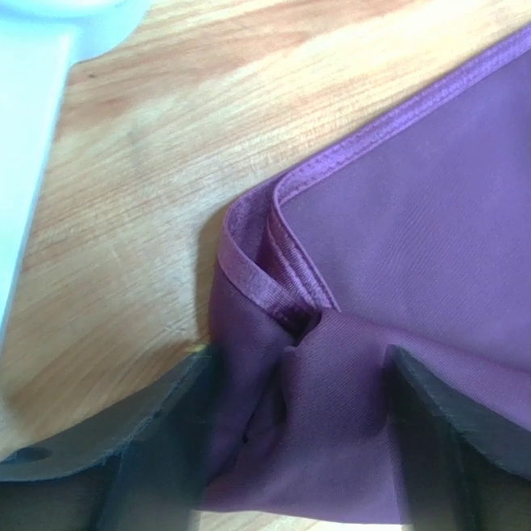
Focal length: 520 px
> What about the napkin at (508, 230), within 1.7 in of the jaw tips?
no
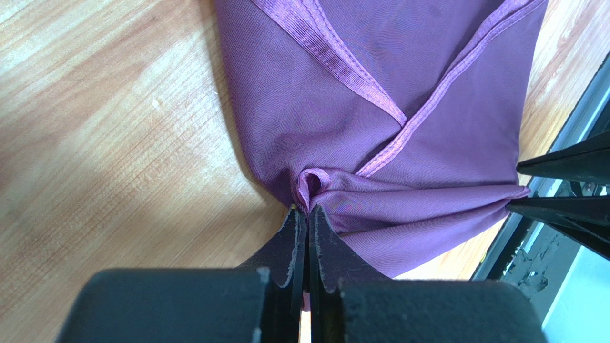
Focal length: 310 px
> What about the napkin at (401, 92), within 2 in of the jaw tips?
no
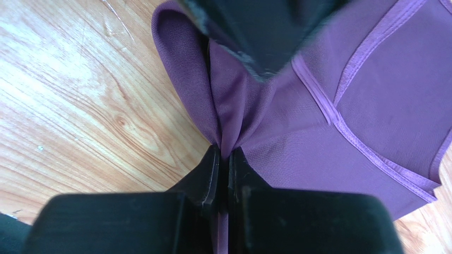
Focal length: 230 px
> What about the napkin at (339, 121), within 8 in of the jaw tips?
yes
